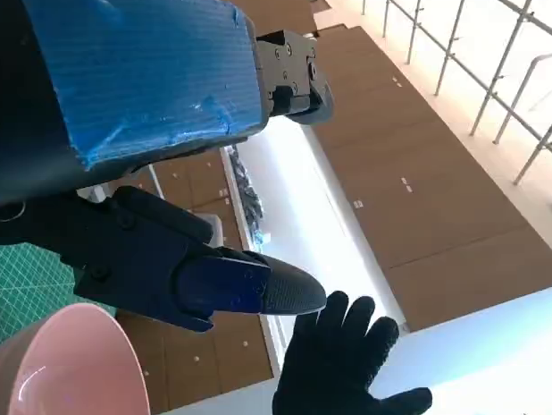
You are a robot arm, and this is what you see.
Tell me whether point [540, 193] is closer to the camera than the pink bowl. Yes or no? (Use "NOT_FOUND" if it's out of view.) No.
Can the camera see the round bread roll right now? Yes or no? No.
